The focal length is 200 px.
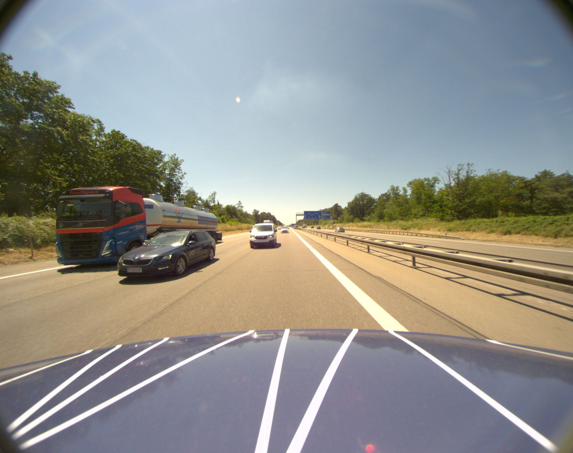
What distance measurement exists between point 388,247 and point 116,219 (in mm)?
11588

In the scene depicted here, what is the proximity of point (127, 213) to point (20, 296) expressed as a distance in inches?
173

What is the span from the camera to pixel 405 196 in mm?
64782

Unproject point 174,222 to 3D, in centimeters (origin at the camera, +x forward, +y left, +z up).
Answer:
(1350, 758, 44)

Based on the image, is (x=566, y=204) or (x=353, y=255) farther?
(x=566, y=204)

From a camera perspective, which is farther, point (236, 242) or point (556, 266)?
point (236, 242)

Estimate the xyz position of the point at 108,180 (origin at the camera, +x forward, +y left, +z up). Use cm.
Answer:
(3066, 2727, 739)

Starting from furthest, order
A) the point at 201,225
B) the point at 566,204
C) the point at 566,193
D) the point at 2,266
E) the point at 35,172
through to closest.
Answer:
the point at 566,193 > the point at 566,204 > the point at 35,172 > the point at 201,225 > the point at 2,266

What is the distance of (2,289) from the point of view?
20.4 ft

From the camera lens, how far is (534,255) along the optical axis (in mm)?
11441

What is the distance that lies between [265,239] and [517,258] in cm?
1391

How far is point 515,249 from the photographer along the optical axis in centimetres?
1455

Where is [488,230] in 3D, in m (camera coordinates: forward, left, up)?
(25.12, -25.09, -0.22)

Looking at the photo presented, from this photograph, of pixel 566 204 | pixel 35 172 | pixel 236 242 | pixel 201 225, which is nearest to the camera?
pixel 201 225

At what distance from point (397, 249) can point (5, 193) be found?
38.1 m

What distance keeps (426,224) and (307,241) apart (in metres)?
31.7

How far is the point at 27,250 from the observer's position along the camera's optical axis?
38.8 feet

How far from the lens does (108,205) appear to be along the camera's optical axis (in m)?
9.89

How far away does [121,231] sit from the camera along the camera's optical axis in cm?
901

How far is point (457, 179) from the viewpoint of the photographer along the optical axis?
51.1 metres

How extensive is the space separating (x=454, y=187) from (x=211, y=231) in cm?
6132

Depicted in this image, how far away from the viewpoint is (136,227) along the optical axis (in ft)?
32.3

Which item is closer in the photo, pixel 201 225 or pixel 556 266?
pixel 556 266
